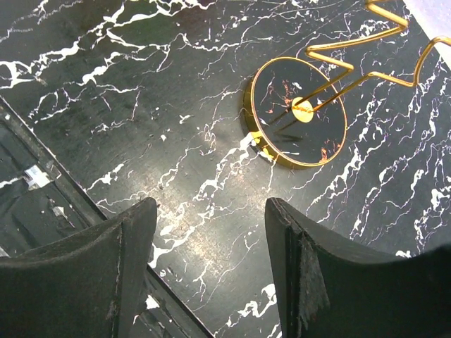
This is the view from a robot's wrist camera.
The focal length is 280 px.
How much lateral travel brings the tool tip in line with the disc located at (299, 137)?
[A] left: 10.6 cm
[B] right: 10.6 cm
[B]
What distance is the disc located at (299, 137) from the camera at?
[A] 97.5 cm
[B] 35.5 cm
[C] 58.8 cm
[B]
